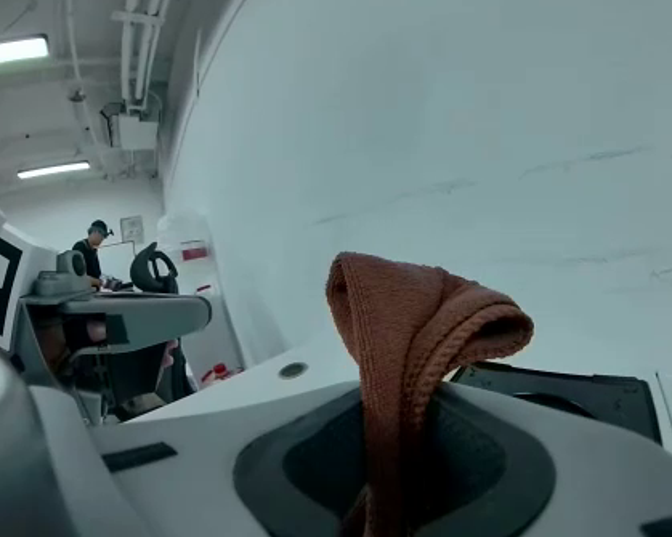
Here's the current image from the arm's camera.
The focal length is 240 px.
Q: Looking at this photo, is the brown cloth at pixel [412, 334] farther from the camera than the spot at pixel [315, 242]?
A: no
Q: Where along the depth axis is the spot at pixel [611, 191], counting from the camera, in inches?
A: 5.4 in
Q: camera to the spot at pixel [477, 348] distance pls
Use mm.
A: 81 mm
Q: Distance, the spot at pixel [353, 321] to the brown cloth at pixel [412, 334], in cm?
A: 2.5 cm
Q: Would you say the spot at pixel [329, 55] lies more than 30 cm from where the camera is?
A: yes
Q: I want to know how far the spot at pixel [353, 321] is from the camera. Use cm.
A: 9.8 cm
